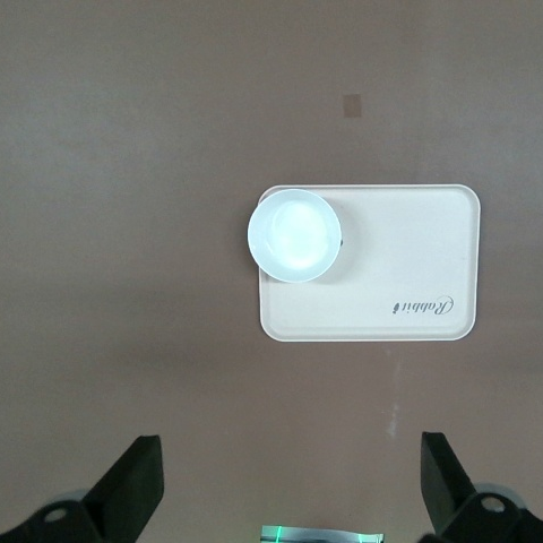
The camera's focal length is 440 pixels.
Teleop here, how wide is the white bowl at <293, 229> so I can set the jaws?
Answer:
About 12.0 centimeters across.
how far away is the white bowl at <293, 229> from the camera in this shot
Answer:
59.0 centimeters or so.
